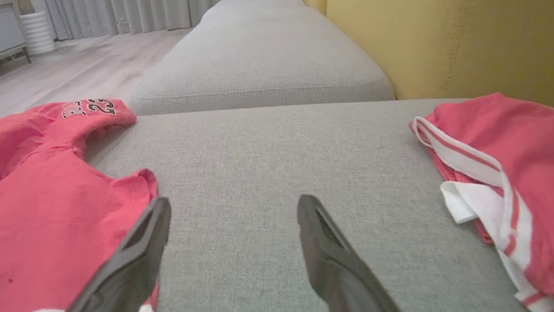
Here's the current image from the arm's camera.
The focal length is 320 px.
Operator: Distance from the spot at x=375, y=66 to the spot at x=260, y=128? (Unit: centimeters)
Robot: Around 42.7 centimetres.
Operator: I need to know which of the spot at x=264, y=36 and the spot at x=260, y=128 is farther from the camera.
Robot: I think the spot at x=264, y=36.
Operator: What's the camera depth reading for the spot at x=375, y=66? (Unit: centimeters)
Robot: 69.7 centimetres.
Operator: Looking at this photo, would you say the spot at x=151, y=273 is nearer to the camera than the spot at x=545, y=186? Return a boolean.
Robot: true
Operator: Q: distance between the spot at x=151, y=273 and the spot at x=264, y=36? (Unit: centimeters)
Robot: roughly 87.9 centimetres
